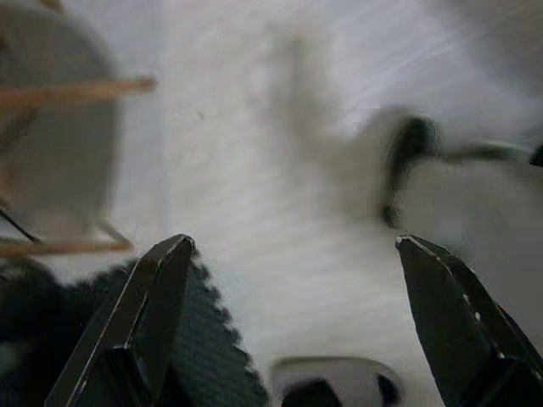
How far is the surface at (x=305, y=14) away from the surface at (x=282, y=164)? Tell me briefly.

Around 25.1 cm.

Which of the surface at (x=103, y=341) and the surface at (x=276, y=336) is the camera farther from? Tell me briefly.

The surface at (x=276, y=336) is further.

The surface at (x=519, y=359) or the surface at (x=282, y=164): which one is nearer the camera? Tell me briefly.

Should be the surface at (x=519, y=359).

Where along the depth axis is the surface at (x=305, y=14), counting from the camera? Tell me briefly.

Close to 56.1 cm.

